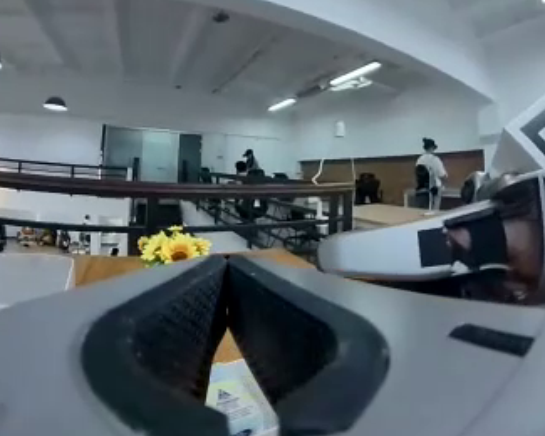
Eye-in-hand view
Q: please estimate depth for pixel <148, 143>
a) 6.16 m
b) 3.02 m
A: a
Q: please estimate depth for pixel <180, 213>
a) 12.01 m
b) 45.95 m
c) 6.14 m
d) 23.49 m
A: c
Q: please estimate depth for pixel <195, 119>
a) 6.10 m
b) 2.14 m
c) 3.62 m
A: a
